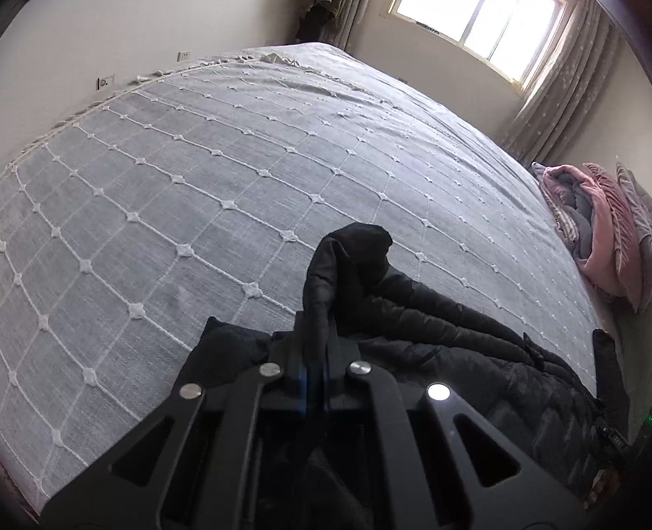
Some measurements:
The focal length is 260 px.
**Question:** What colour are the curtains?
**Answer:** Grey

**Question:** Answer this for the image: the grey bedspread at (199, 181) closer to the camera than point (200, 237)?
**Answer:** No.

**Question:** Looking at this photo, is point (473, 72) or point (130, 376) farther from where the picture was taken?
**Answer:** Point (473, 72).

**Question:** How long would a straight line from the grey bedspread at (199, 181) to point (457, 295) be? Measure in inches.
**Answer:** About 12.5 inches.

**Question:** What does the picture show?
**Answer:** A gripper holds a black puffer jacket over a bed with a grey patterned cover, with folded pink fabrics and a curtained window nearby.

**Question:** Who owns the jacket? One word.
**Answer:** Unknown

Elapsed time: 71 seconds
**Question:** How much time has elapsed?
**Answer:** 71 seconds

